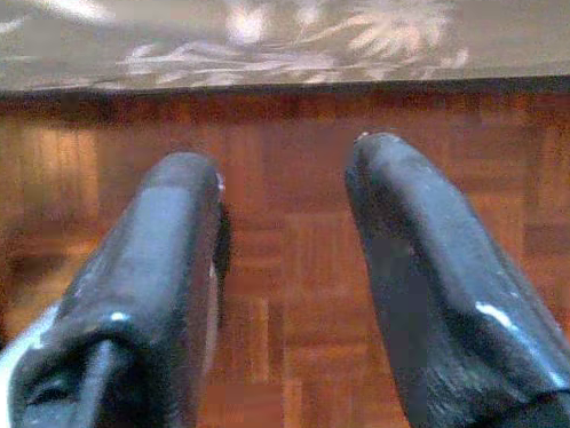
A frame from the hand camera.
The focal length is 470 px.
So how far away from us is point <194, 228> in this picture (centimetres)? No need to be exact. About 7 cm.
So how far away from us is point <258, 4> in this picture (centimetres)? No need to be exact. About 34 cm.
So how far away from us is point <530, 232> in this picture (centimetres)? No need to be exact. About 75 cm.
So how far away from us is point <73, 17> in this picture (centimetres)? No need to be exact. About 33 cm.
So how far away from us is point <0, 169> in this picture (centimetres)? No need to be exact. About 65 cm.
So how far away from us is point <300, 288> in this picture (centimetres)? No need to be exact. About 71 cm.
